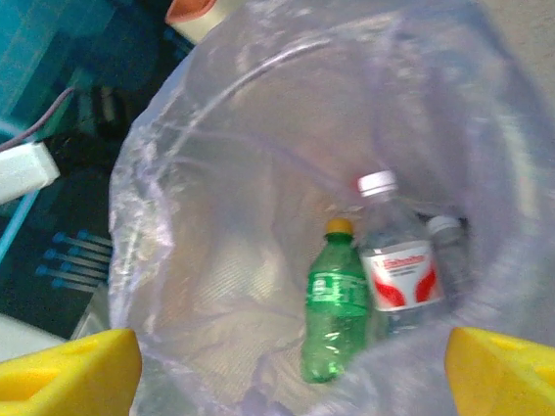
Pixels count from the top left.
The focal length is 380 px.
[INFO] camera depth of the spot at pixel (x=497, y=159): 12.2 centimetres
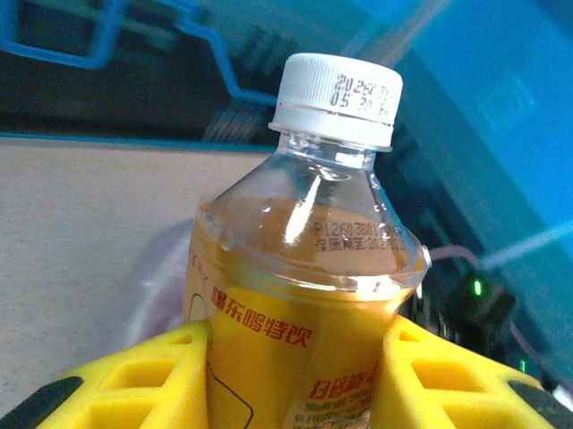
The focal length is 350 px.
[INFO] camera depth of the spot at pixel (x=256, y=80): 71.1 centimetres
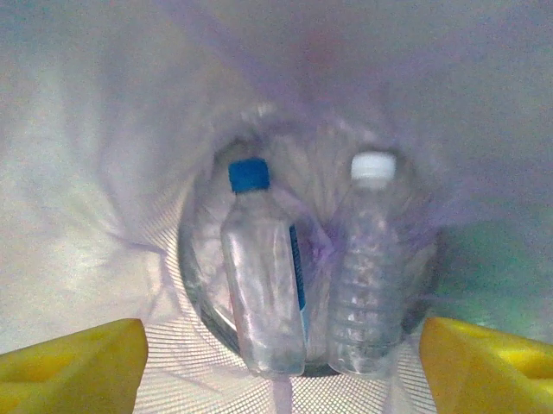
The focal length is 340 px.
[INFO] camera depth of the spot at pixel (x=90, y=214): 31.1 centimetres
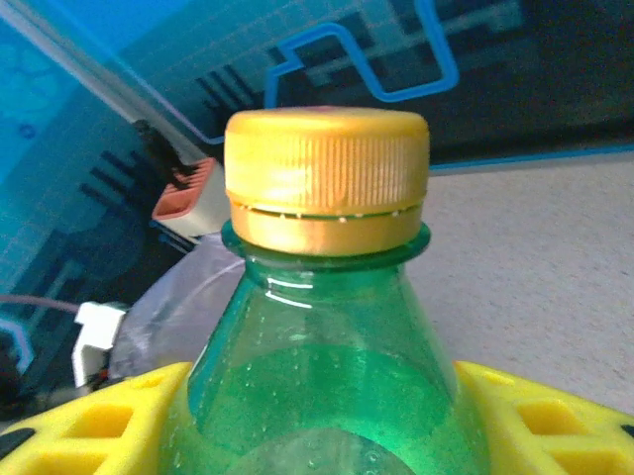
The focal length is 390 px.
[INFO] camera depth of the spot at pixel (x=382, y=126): 6.3 centimetres
